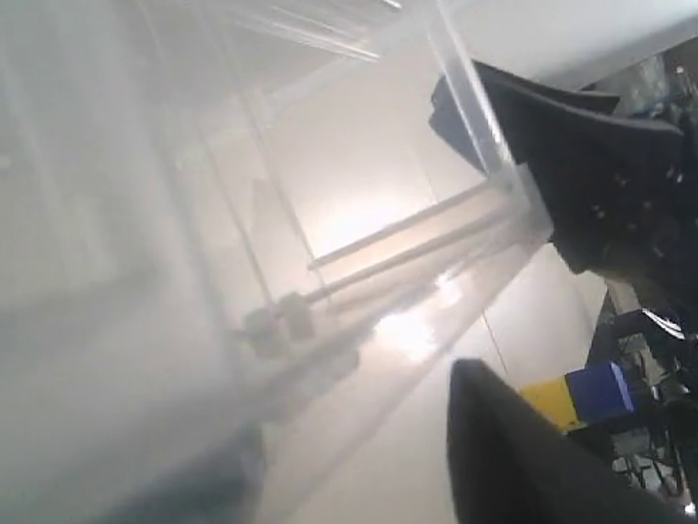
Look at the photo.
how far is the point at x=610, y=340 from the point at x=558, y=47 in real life 0.77 m
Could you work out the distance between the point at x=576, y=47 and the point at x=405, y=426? 1.57 m
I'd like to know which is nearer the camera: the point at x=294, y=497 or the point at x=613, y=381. the point at x=294, y=497
